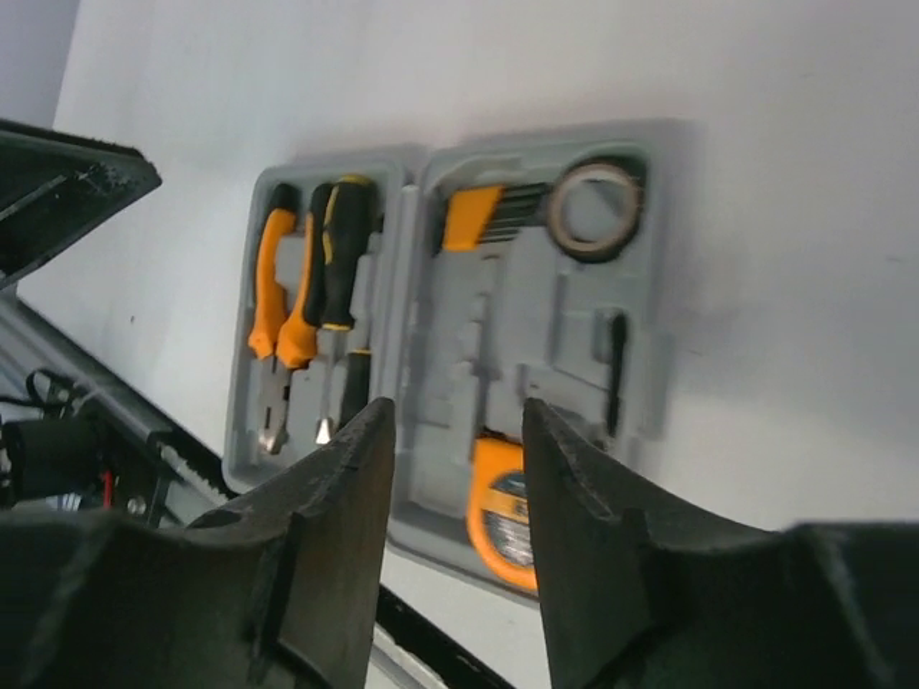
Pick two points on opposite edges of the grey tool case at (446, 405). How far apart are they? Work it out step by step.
Actual size ≈ 20.2 cm
Opposite edges: (431, 563), (472, 142)
Size in the image = sqrt((472 - 431)^2 + (563 - 142)^2) = 423 px
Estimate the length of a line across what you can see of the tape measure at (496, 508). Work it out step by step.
Actual size ≈ 6.0 cm
Opposite edges: (489, 438), (504, 580)
Size in the image = sqrt((504 - 489)^2 + (580 - 438)^2) = 143 px
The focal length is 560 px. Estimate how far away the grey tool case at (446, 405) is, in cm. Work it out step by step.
Depth = focal length * actual size / size in the image = 560 * 20.2 / 423 = 26.7 cm
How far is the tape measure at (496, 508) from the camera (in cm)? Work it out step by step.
Depth = focal length * actual size / size in the image = 560 * 6.0 / 143 = 23.5 cm
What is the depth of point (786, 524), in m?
0.209
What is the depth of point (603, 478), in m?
0.091
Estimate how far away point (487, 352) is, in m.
0.268
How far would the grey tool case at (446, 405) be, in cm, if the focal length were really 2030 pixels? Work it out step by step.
Depth = focal length * actual size / size in the image = 2030 * 20.2 / 423 = 96.9 cm
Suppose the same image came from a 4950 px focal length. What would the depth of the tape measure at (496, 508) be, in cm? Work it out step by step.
Depth = focal length * actual size / size in the image = 4950 * 6.0 / 143 = 207.7 cm
